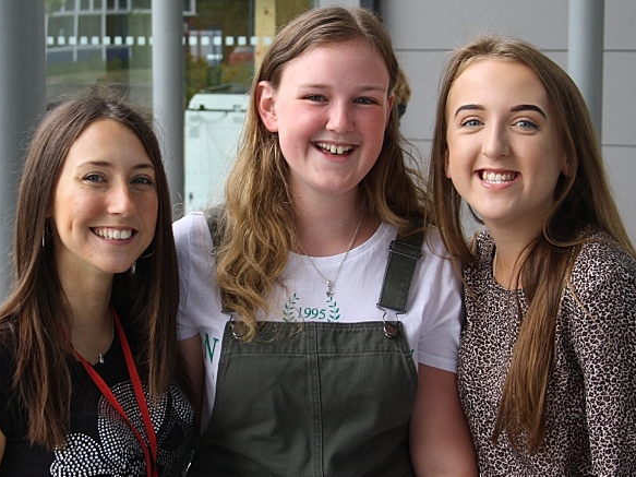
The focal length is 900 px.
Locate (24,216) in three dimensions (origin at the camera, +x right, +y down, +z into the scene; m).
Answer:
(-0.67, -0.05, 2.05)

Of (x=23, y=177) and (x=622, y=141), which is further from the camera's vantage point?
(x=622, y=141)

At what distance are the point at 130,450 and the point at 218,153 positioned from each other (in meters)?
7.58

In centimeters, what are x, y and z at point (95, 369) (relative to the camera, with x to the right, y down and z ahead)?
(-52, 30, 207)

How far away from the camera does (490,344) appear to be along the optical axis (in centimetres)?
219

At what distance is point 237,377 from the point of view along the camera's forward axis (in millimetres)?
2198

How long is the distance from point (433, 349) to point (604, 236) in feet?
1.68

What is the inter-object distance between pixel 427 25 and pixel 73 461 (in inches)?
279

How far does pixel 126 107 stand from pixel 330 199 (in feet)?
1.91

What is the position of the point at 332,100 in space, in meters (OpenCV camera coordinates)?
(0.04, -0.35, 2.26)

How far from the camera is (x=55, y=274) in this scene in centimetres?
210

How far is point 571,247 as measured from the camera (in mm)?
2046

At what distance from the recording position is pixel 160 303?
7.23 feet

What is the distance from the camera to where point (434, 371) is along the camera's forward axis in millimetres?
2293

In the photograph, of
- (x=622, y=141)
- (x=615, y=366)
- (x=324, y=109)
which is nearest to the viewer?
(x=615, y=366)

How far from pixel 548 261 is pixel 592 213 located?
21 cm

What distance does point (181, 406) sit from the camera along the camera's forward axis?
2200 millimetres

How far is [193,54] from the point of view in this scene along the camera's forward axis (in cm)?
937

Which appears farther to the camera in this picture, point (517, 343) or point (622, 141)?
point (622, 141)

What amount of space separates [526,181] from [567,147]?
0.50 feet

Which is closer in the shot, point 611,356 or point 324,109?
point 611,356

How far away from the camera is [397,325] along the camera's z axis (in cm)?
223

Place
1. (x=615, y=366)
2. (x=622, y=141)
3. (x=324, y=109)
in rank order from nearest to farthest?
(x=615, y=366) → (x=324, y=109) → (x=622, y=141)
